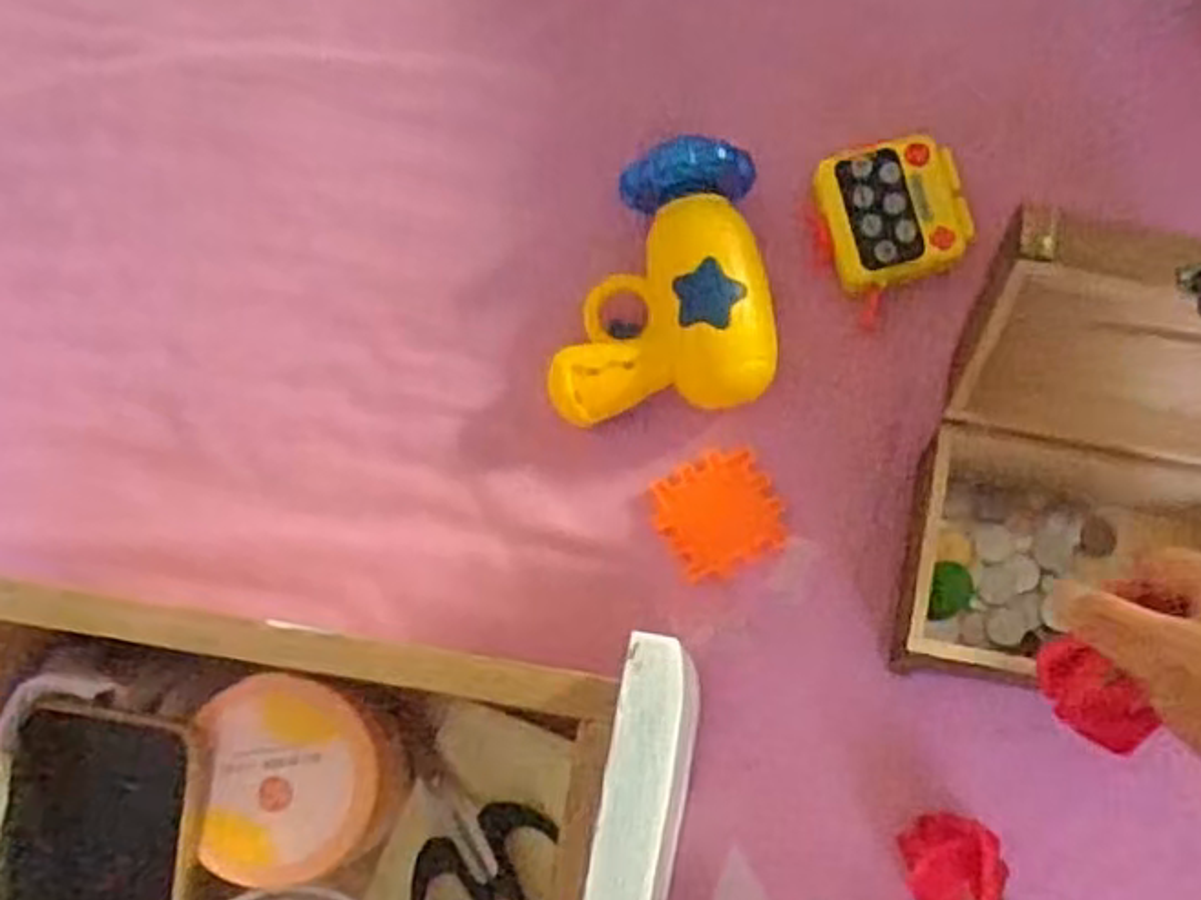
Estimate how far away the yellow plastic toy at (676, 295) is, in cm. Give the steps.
Edge pixels: (694, 134), (694, 407)
Physical span ≈ 12.4 cm
Span in pixels = 407 - 134 = 273 px
Focal length ≈ 1150 px
Depth = focal length · physical span / span in pixels = 1150 · 12.4 / 273 = 52.2 cm
